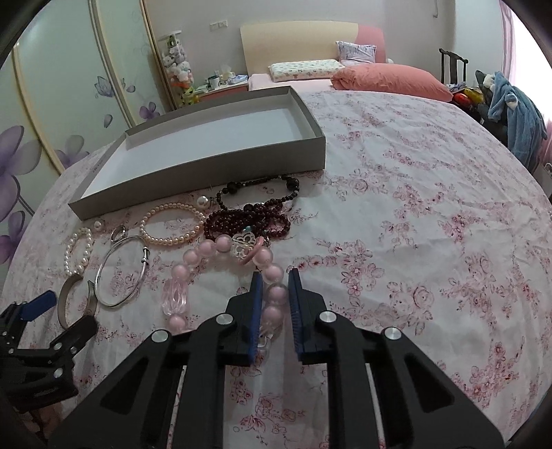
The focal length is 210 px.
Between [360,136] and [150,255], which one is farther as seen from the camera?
[360,136]

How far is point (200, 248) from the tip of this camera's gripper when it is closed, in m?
0.06

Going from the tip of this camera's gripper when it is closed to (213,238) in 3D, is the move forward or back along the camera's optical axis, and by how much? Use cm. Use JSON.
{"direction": "forward", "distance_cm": 2.7}

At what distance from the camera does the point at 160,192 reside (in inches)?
7.58

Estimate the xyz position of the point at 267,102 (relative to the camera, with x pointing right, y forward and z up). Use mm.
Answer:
(-13, 311, 200)

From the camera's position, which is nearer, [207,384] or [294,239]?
[207,384]

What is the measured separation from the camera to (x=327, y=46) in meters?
1.52

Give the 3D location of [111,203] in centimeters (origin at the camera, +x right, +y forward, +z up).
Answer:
(-18.9, 19.2, 2.3)

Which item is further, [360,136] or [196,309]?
[360,136]

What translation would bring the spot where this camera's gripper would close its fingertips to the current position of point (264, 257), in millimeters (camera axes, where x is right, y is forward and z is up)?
(-9, 6, 16)

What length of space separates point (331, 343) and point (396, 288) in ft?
0.25

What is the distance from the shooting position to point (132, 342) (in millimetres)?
108

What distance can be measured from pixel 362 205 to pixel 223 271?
0.12 m

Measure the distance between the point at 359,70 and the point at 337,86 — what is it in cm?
31.2

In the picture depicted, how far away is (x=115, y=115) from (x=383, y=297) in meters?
1.72

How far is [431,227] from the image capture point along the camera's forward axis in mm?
137

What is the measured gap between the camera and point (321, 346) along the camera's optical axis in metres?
0.06

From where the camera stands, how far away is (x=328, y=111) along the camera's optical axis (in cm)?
28.9

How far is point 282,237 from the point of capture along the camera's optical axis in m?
0.15

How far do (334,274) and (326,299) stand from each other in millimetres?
18

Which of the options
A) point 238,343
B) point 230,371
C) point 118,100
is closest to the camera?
point 238,343

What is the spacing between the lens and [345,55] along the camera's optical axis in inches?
59.57

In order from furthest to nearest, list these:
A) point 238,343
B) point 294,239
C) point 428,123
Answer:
1. point 428,123
2. point 294,239
3. point 238,343

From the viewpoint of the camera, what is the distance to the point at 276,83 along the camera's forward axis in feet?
4.71

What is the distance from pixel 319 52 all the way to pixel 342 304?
2.31 meters

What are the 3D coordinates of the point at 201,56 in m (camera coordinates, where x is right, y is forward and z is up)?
(-0.743, 1.555, 1.689)

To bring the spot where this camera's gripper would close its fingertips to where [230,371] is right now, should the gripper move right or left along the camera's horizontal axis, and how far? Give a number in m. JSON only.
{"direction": "left", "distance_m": 0.026}
